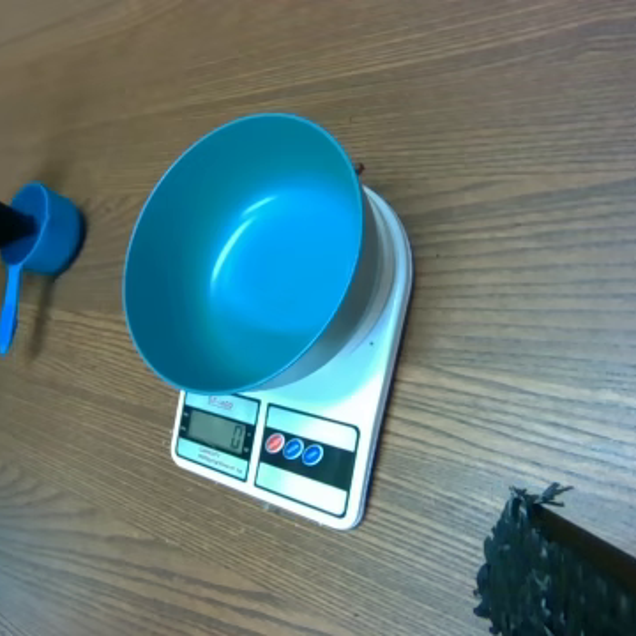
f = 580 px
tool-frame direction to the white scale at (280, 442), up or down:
Down.
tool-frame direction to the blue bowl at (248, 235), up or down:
Down.
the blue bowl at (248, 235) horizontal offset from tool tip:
Right by 0.3 inches.
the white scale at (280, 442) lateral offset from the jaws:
Right by 1.1 inches.
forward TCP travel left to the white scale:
9.0 inches.
